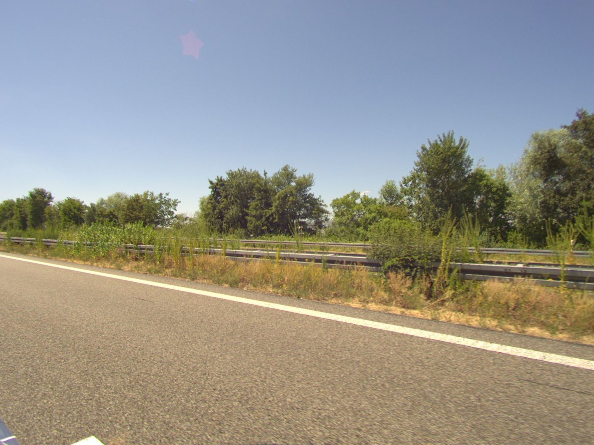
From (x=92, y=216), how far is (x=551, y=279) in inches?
2876

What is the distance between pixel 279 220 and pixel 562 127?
24.1 metres

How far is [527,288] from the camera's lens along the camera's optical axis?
6237 mm

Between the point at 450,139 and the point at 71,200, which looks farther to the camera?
the point at 71,200

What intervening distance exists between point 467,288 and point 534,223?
22.8 m

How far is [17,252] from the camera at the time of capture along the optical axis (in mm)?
20899

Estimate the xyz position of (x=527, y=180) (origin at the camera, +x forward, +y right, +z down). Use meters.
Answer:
(24.87, 14.77, -2.60)

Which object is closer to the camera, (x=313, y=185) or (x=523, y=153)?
(x=523, y=153)

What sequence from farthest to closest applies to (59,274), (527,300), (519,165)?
(519,165) → (59,274) → (527,300)

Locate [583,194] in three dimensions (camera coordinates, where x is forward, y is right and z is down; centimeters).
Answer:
(2347, 1715, -166)

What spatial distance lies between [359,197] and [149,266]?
25336 mm

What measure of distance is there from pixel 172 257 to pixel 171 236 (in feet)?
2.60

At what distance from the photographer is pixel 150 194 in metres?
70.3

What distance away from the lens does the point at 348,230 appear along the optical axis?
3560 cm

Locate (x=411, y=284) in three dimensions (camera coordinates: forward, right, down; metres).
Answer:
(7.50, 2.26, 1.20)

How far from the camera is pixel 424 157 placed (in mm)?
28614

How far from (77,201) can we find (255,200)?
177 feet

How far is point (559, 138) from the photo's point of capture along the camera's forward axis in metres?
26.8

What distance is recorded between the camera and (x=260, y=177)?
43881 mm

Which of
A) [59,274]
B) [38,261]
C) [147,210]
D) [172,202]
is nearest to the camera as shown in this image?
[59,274]

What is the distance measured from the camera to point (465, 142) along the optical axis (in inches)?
1134

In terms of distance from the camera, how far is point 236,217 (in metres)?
42.5
